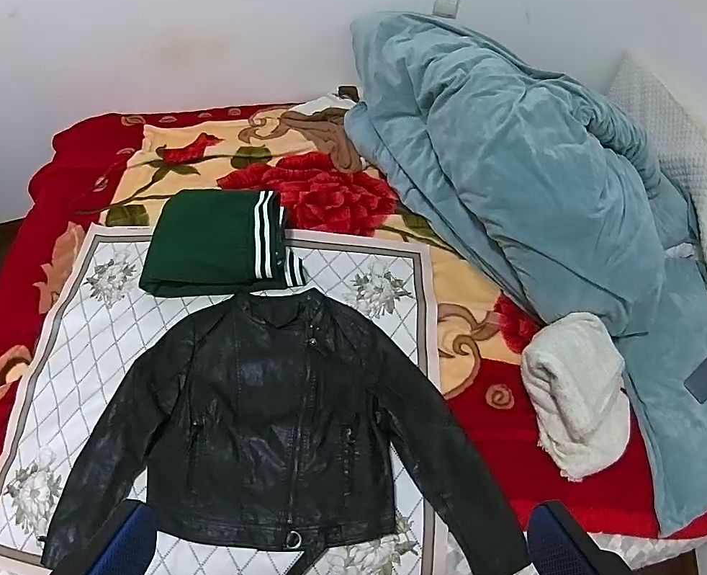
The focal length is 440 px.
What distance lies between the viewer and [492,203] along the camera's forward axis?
0.952m

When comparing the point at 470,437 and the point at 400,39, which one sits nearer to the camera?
the point at 470,437

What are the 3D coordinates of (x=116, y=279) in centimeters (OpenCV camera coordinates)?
(-58.1, -4.0, 98.0)

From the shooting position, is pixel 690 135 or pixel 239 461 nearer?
pixel 239 461

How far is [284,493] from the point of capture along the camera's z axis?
0.717 metres

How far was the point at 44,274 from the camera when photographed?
37.96 inches

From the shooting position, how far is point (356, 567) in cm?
65.7

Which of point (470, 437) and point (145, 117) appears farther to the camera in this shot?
point (145, 117)

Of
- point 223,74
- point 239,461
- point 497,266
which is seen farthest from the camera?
point 223,74

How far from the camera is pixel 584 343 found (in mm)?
846

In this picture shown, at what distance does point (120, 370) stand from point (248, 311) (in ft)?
1.018

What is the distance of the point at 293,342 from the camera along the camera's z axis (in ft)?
2.984

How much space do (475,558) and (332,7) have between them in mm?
1617

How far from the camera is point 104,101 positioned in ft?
4.569

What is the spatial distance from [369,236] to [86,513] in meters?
0.914

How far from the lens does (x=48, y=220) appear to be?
108.4cm

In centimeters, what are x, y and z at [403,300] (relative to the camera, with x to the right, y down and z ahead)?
(11.6, 3.0, 101.7)

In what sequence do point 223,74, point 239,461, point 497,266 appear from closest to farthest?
point 239,461 < point 497,266 < point 223,74

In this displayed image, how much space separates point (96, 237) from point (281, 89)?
2.867 ft

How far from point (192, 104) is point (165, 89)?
124mm

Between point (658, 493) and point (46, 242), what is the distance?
1.700 meters

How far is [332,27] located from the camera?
53.43 inches

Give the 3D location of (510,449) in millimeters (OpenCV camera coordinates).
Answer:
(323, 319, 812)
